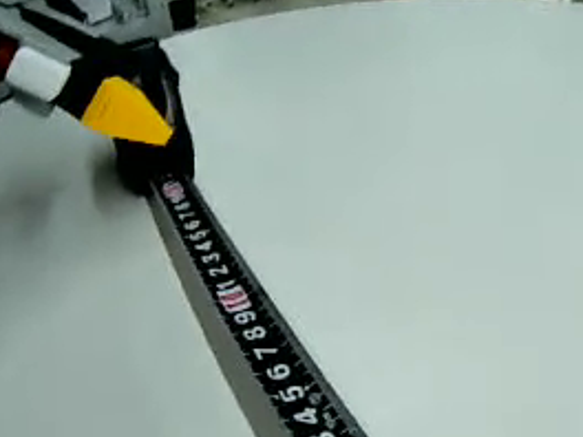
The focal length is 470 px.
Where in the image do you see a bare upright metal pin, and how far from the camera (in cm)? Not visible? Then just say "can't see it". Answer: can't see it
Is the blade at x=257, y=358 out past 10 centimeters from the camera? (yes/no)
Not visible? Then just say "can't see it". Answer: yes
